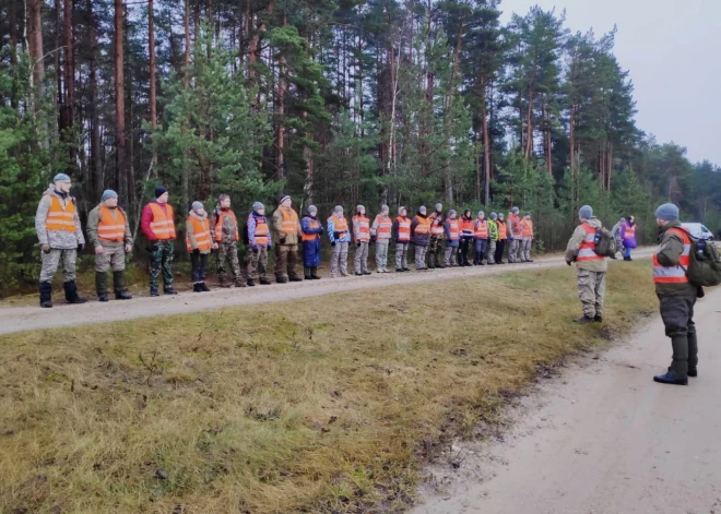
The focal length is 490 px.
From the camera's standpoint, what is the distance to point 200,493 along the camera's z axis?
3418mm

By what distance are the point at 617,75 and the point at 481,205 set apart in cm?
2818

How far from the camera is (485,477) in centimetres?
399

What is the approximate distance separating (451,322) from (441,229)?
9790 mm

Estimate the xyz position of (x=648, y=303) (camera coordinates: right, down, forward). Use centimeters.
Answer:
(758, 124, 1297)

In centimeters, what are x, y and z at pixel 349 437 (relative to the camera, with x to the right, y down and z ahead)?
(-10, 158, 431)

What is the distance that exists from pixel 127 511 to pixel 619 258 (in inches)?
1030

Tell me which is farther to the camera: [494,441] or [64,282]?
[64,282]

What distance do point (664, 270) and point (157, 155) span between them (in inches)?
529

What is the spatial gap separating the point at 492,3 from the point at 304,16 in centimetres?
1440

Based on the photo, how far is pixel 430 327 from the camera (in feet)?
26.2

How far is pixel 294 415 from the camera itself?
4523 mm

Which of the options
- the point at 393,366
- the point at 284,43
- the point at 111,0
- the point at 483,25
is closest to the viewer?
the point at 393,366

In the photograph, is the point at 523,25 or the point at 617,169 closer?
the point at 523,25

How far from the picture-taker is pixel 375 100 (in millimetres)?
34062

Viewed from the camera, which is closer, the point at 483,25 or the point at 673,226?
the point at 673,226

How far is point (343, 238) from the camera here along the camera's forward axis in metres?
14.5

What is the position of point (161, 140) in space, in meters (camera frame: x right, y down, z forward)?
(-5.13, -3.01, 12.66)

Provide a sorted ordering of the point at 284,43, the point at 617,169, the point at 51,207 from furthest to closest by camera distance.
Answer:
the point at 617,169, the point at 284,43, the point at 51,207

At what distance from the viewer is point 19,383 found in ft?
14.6

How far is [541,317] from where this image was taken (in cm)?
968

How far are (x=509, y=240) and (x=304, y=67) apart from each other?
38.8ft

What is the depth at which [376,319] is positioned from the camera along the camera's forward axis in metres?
8.15
